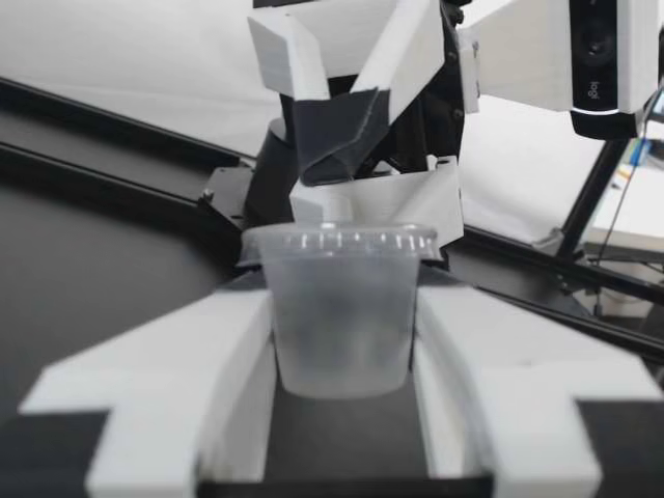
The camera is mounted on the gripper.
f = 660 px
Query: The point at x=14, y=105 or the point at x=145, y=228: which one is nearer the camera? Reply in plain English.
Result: The point at x=145, y=228 is closest.
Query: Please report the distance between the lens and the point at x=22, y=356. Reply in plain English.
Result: Its depth is about 365mm.
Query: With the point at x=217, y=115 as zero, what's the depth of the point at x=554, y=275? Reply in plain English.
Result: -127mm, approximately.
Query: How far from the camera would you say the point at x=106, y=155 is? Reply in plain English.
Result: Depth: 644mm.
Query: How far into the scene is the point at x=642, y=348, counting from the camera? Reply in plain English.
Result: Close to 631mm.
